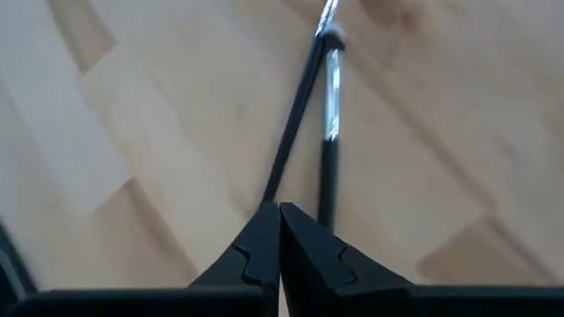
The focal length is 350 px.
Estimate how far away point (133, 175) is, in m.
0.193
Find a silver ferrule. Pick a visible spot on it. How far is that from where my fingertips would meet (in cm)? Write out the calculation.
Where the fingertips would meet: pixel (283, 215), depth: about 10.9 cm
Silver ferrule: pixel (334, 55), depth: about 16.3 cm
Forward = object depth - fingertip depth = 16.3 - 10.9 = 5.4 cm
Right of the fingertips: about 2.9 cm
Down from the fingertips: about -6.6 cm
Total distance = sqrt(forward^2 + right^2 + down^2) = sqrt(5.4^2 + 2.9^2 + (-6.6)^2) = 9.0 cm
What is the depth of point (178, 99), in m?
0.188
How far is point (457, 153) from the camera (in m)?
0.150
